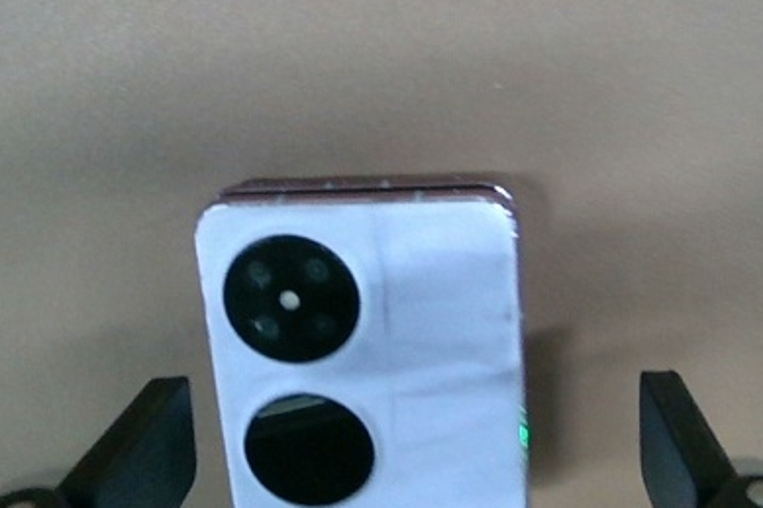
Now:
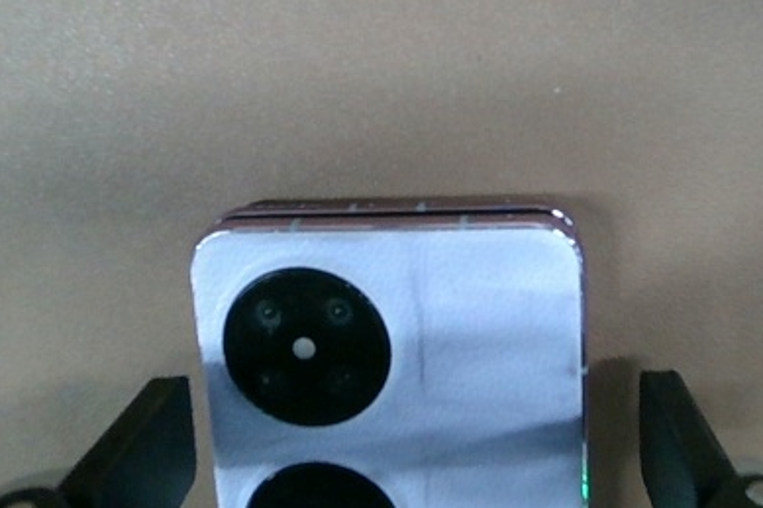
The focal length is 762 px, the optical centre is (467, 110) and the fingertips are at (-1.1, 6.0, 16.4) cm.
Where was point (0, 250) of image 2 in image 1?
[34, 222]
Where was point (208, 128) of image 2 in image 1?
[210, 116]
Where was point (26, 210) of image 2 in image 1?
[55, 189]
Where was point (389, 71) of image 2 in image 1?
[369, 57]
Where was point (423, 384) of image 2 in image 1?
[387, 329]
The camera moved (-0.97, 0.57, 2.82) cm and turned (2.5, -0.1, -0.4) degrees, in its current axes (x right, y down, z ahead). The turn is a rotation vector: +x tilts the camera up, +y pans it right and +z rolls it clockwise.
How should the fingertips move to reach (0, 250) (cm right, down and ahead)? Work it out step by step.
Same point in image 1: (34, 222)
Lens distortion: small
With the camera's turn undone = (34, 222) rotated by (-2.5, 0.1, 0.4) degrees = (32, 253)
Parallax in x = 32 - 0 = 32 px
Pixels from centre = 32 - 467 = -435 px
Depth = (focal length * move right - pixels from centre * move ahead) / parallax = (762 * (-0.97) - (-435) * 2.82) / 32 = (-739.14 - (-1226.7)) / 32 = 487.56 / 32 = 15.2 cm
Right of the camera = (x - centre x) * depth / focal length = (0 - 467) * 15.2 / 762 = -9.3 cm
Down from the camera = (y - centre y) * depth / focal length = (250 - 110) * 15.2 / 762 = 2.8 cm
From the fingertips = (right, down, depth) - fingertips = (-9.3, 2.8, 15.2) - (-1.1, 6.0, 16.4) = (-8.2, -3.2, -1.2) cm
Between the fingers? no
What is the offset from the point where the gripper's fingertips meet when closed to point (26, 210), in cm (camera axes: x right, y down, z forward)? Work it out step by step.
Same point in image 1: (55, 189)
Lens distortion: small
With the camera's turn undone = (55, 189) rotated by (-2.5, 0.1, 0.4) degrees = (54, 220)
Parallax in x = 54 - 26 = 28 px
Pixels from centre = 54 - 467 = -413 px
Depth = (focal length * move right - pixels from centre * move ahead) / parallax = (762 * (-0.97) - (-413) * 2.82) / 28 = (-739.14 - (-1164.66)) / 28 = 425.52 / 28 = 15.2 cm
Right of the camera = (x - centre x) * depth / focal length = (26 - 467) * 15.2 / 762 = -8.8 cm
Down from the camera = (y - centre y) * depth / focal length = (210 - 110) * 15.2 / 762 = 2.0 cm
From the fingertips = (right, down, depth) - fingertips = (-8.8, 2.0, 15.2) - (-1.1, 6.0, 16.4) = (-7.7, -4.0, -1.2) cm
Between the fingers? no
